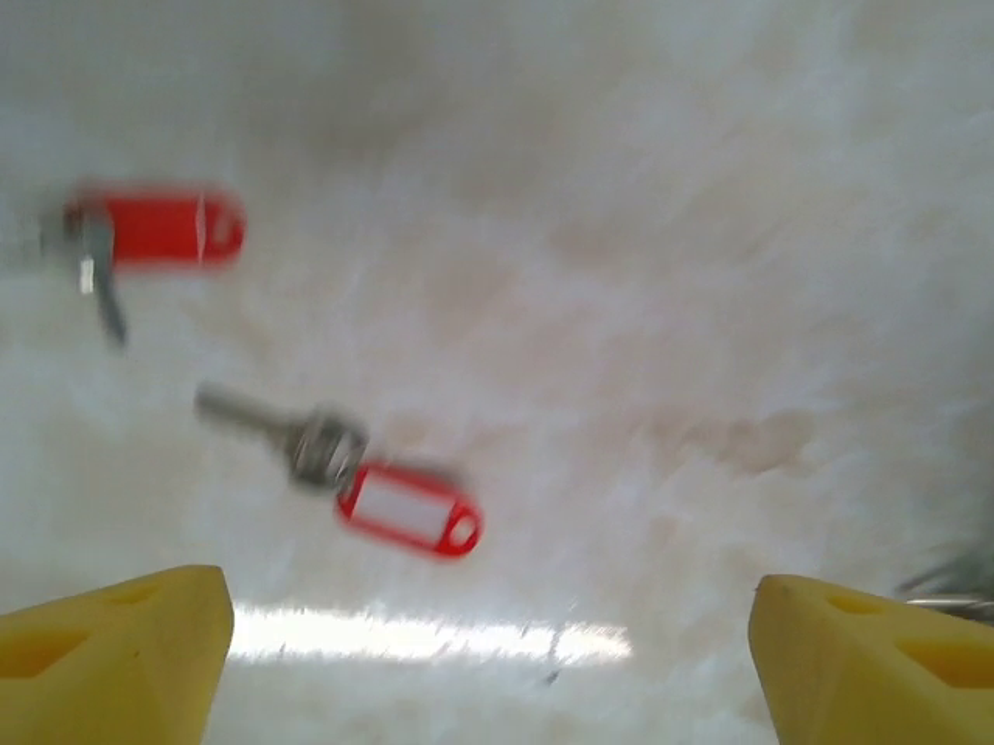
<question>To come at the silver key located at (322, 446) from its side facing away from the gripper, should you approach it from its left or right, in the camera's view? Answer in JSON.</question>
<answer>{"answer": "left"}</answer>
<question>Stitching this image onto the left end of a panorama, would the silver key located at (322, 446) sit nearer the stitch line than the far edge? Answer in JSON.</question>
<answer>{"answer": "no"}</answer>
